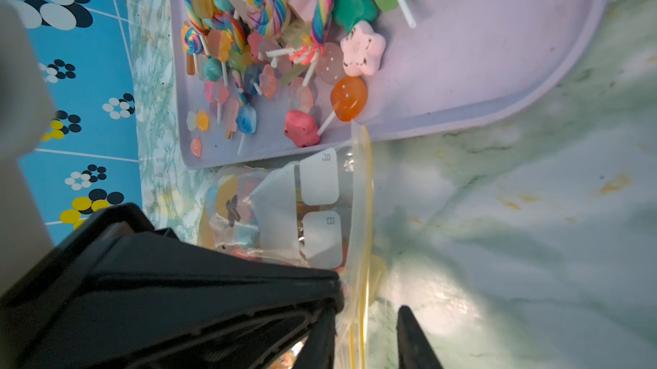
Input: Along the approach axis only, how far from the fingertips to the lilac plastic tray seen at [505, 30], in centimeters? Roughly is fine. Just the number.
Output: 4
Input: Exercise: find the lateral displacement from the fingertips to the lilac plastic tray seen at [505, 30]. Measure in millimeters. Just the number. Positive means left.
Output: -54
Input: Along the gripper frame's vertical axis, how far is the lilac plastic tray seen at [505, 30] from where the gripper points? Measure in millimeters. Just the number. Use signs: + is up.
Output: 95
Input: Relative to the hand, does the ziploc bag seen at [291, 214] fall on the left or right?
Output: left
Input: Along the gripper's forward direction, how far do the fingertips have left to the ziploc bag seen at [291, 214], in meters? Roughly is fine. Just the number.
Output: 0.04
